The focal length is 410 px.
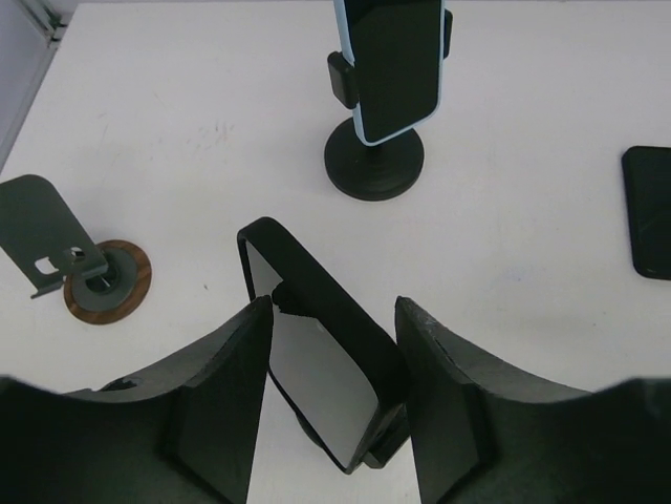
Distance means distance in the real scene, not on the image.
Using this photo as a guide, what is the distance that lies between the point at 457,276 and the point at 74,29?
63.8 centimetres

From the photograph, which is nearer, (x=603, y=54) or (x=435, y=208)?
(x=435, y=208)

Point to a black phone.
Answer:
[315, 357]

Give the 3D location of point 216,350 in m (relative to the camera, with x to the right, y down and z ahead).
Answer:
(-0.028, 0.021, 0.094)

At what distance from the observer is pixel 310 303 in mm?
141

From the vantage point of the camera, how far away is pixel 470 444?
66 mm

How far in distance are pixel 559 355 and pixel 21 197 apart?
48.5cm

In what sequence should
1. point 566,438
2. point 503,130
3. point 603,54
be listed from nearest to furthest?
point 566,438, point 503,130, point 603,54

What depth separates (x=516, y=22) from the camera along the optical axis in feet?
1.75

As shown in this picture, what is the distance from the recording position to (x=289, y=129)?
494 mm

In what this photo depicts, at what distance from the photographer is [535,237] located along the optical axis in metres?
0.42

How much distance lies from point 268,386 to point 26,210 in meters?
0.26

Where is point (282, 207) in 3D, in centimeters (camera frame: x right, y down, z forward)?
(-6.1, -5.6, 45.6)

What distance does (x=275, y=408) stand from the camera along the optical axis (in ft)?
1.24

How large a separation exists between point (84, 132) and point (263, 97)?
23.3cm

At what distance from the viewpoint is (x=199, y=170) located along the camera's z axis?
482mm

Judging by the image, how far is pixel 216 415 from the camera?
0.08 meters
